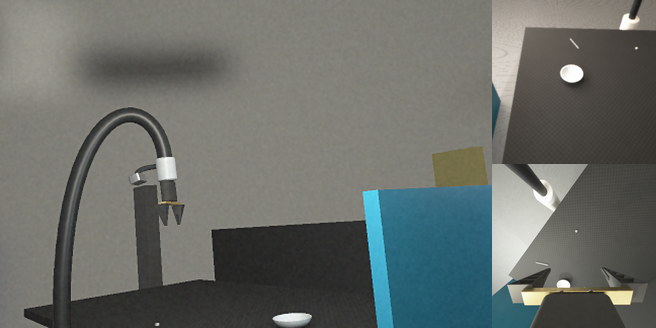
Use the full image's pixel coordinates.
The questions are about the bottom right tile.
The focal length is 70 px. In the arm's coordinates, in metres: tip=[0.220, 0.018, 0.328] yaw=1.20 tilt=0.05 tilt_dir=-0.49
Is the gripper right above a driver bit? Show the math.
Driver bit: pixel (541, 263)
Where the gripper would land: (575, 241)
Offset right in the image ≈ -0.220 m
Offset up in the image ≈ -0.140 m
Image right, in the arm's axes = (cos(yaw), sin(yaw)) = (cos(1.20), sin(1.20)) = (0.362, 0.932)
Image up, in the arm's axes = (-sin(yaw), cos(yaw)) = (-0.932, 0.362)
Move = offset right × image right + offset up × image up = -0.220 × (0.362, 0.932) + (-0.140) × (-0.932, 0.362) = (0.051, -0.256) m
Target = tip + move = (0.220, 0.018) + (0.051, -0.256) = (0.271, -0.238) m
Distance to move = √(0.051² + (-0.256)²) = 0.261 m
Lined up (within 0.02 m)? 0.261 ≥ 0.02, so no
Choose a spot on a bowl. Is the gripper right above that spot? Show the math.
Bowl: pixel (563, 284)
Where the gripper would land: (575, 241)
Offset right in the image ≈ -0.090 m
Offset up in the image ≈ -0.306 m
Image right, in the arm's axes = (cos(yaw), sin(yaw)) = (cos(1.20), sin(1.20)) = (0.362, 0.932)
Image up, in the arm's axes = (-sin(yaw), cos(yaw)) = (-0.932, 0.362)
Move = offset right × image right + offset up × image up = -0.090 × (0.362, 0.932) + (-0.306) × (-0.932, 0.362) = (0.253, -0.195) m
Target = tip + move = (0.220, 0.018) + (0.253, -0.195) = (0.473, -0.177) m
Distance to move = √(0.253² + (-0.195)²) = 0.319 m
Lined up (within 0.02 m)? 0.319 ≥ 0.02, so no
